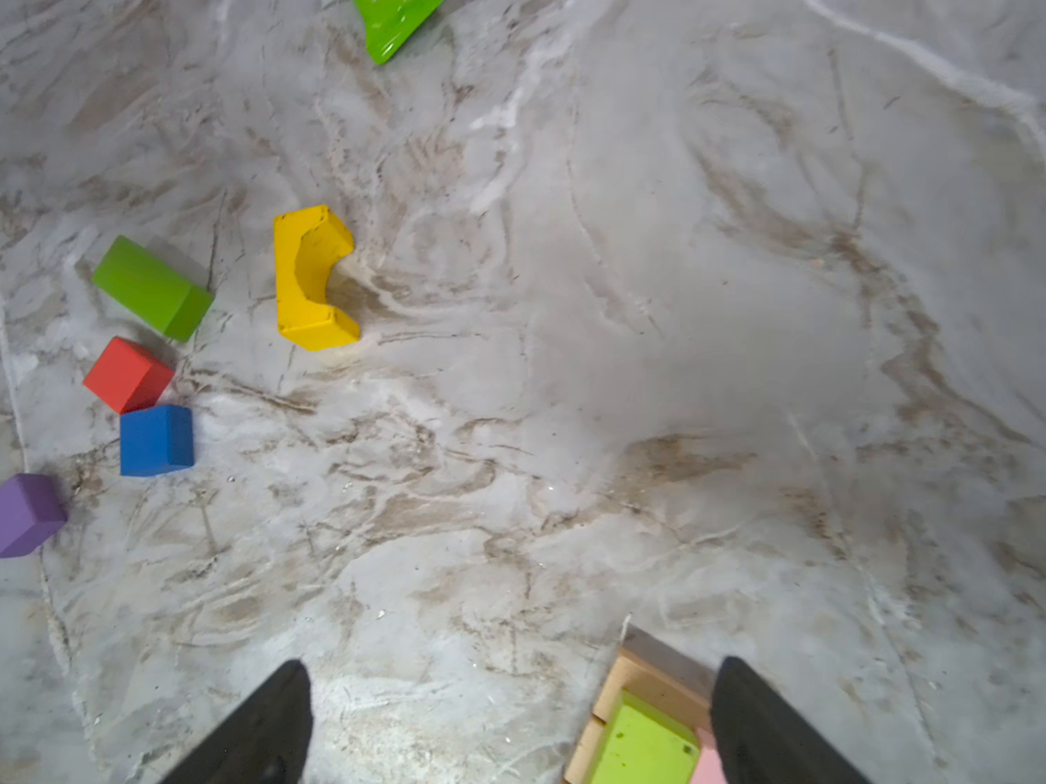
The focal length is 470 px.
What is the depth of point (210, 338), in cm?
25.9
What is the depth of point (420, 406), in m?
0.23
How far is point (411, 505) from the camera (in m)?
0.23
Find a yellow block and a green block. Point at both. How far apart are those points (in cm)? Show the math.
Yellow block: pixel (315, 240), depth ~ 23.3 cm
Green block: pixel (138, 281), depth ~ 25.3 cm
Difference in the image plane ~ 10.5 cm
Depth difference = 25.3 - 23.3 = 2.0 cm
Distance = sqrt(difference in the image plane**2 + depth difference**2) = sqrt(10.5**2 + 2.0**2) = 10.7 cm
